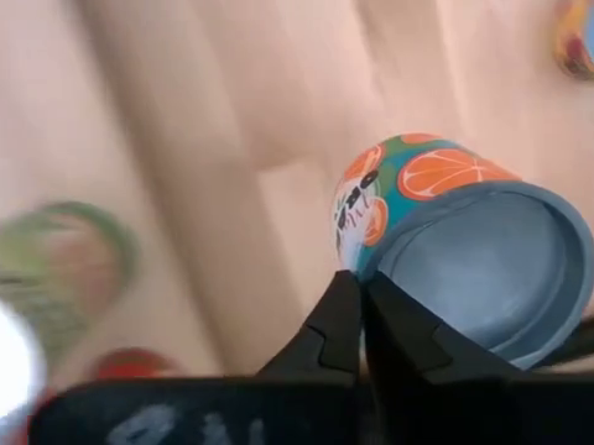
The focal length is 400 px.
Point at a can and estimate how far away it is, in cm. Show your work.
Pixel: (479, 241)
Opposite edges: (345, 175), (583, 306)
Apparent size = sqrt((583 - 345)^2 + (306 - 175)^2) = 272 px
True size: about 8.3 cm
Distance = focal length * true size / apparent size = 400 * 8.3 / 272 = 12.2 cm
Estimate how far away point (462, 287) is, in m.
0.124
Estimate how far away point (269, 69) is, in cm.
25.1
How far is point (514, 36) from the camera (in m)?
0.253
